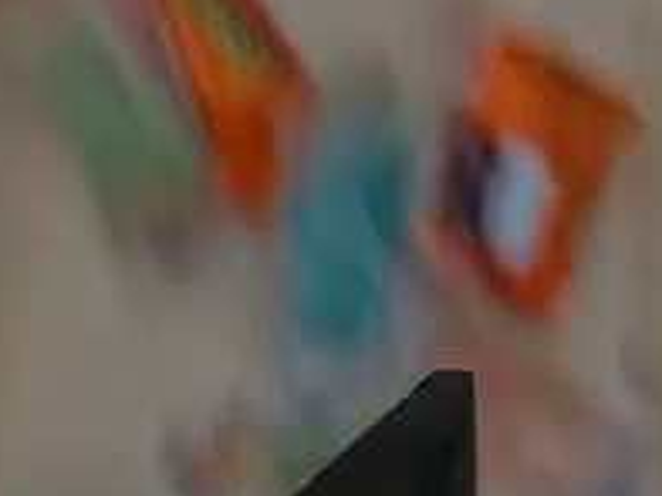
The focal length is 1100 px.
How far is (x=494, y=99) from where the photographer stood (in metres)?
0.262

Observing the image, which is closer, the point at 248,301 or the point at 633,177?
the point at 248,301

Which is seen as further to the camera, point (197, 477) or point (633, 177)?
point (633, 177)

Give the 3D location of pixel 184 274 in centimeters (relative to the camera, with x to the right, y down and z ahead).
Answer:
(-3.2, 0.6, 25.6)

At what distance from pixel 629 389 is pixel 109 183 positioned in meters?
0.133

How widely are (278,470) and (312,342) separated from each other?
3.0 cm

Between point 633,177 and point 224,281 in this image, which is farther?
point 633,177

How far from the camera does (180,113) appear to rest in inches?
10.08

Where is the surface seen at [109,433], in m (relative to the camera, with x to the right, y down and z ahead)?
(-0.047, 0.040, 0.245)

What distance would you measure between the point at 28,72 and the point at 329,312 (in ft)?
0.298

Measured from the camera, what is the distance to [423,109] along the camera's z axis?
0.864 ft

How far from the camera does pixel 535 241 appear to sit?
0.258m

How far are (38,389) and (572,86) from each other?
5.69 inches

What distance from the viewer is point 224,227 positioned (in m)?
0.256

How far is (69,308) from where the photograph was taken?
25.2 cm

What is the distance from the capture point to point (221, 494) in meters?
0.243

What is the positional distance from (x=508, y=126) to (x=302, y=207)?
0.053 m

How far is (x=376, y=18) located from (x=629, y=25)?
7.2 centimetres

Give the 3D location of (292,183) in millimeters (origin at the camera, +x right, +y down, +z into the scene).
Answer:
(-8, -15, 258)

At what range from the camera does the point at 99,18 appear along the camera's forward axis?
0.887 ft

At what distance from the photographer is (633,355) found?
0.878ft
